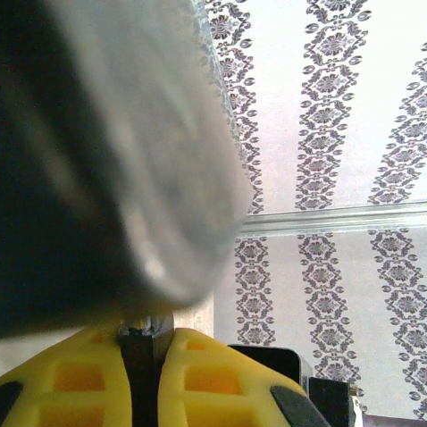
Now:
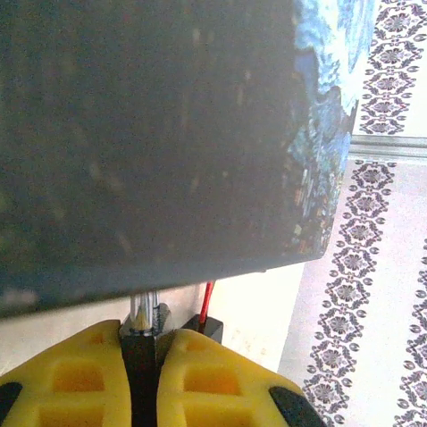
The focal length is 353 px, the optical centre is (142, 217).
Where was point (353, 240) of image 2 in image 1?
[250, 314]
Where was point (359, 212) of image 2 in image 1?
[249, 286]
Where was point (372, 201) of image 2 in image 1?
[257, 274]
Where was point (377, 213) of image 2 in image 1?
[263, 285]
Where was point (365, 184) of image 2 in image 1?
[247, 259]
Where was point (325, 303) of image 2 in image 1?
hidden
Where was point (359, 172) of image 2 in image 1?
[240, 250]
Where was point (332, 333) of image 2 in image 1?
hidden
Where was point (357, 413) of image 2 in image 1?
out of view
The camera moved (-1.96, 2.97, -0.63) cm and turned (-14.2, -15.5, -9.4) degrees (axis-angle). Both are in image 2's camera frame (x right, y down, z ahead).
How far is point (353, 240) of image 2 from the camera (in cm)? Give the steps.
Same point in image 1: (250, 314)
Lens distortion: small
With the camera's turn undone = (250, 314) rotated by (14.2, 15.5, 9.4) degrees = (346, 256)
Parallax in y = 256 - 240 = 16 px
Pixels from centre = 256 - 217 = 39 px
Depth = (focal length * move down - pixels from centre * move ahead) / parallax = (353 * 2.97 - 39 * (-0.63)) / 16 = (1048.41 - (-24.57)) / 16 = 1072.98 / 16 = 67.1 cm
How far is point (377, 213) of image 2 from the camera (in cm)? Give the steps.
Same point in image 1: (263, 285)
Lens distortion: small
With the camera's turn undone = (263, 285) rotated by (14.2, 15.5, 9.4) degrees = (371, 229)
Parallax in y = 229 - 213 = 16 px
Pixels from centre = 229 - 217 = 12 px
Depth = (focal length * move down - pixels from centre * move ahead) / parallax = (353 * 2.97 - 12 * (-0.63)) / 16 = (1048.41 - (-7.56)) / 16 = 1055.97 / 16 = 66.0 cm
